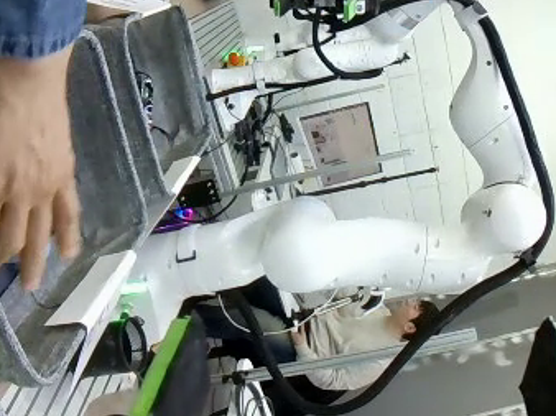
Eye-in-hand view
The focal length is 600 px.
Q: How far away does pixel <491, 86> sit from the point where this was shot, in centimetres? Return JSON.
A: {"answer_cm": 86.2}
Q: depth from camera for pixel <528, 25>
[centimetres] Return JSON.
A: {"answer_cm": 329.6}
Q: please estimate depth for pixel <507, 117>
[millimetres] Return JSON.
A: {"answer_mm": 861}
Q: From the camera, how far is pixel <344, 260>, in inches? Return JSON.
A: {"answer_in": 34.9}
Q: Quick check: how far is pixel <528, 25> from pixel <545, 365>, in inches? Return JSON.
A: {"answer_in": 144.8}
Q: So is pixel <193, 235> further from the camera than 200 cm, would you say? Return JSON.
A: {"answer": false}
